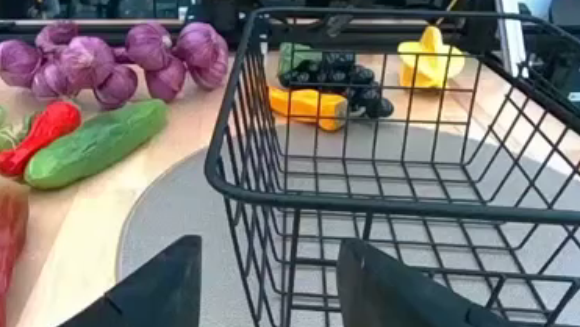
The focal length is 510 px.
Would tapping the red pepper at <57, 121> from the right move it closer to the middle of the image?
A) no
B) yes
A

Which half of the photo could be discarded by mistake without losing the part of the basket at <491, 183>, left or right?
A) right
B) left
B

